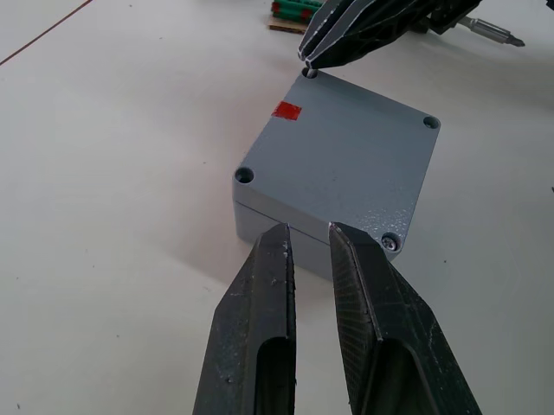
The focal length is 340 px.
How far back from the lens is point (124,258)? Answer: About 0.169 m.
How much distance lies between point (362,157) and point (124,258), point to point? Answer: About 0.124 m.
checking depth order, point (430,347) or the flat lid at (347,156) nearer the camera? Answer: Point (430,347).
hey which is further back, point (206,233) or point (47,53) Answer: Point (47,53).
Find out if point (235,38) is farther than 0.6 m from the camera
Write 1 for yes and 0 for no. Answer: 0
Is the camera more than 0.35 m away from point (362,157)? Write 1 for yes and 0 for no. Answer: 0
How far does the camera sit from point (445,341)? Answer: About 0.060 m.
